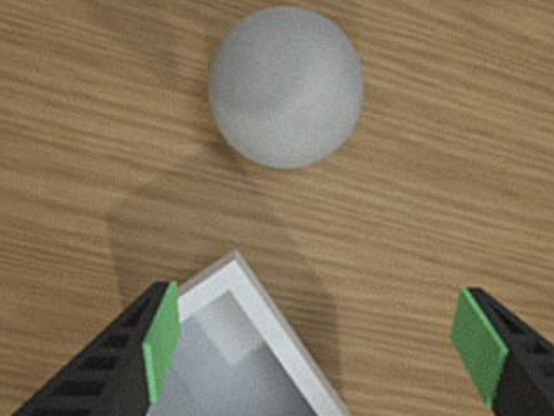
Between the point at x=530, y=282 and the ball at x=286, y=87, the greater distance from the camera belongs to the point at x=530, y=282.
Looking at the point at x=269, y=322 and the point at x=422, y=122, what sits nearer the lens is the point at x=269, y=322.
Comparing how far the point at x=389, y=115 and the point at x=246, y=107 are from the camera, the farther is the point at x=389, y=115.
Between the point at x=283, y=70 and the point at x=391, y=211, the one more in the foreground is the point at x=283, y=70.
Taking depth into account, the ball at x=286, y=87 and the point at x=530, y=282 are 17.7 centimetres apart.
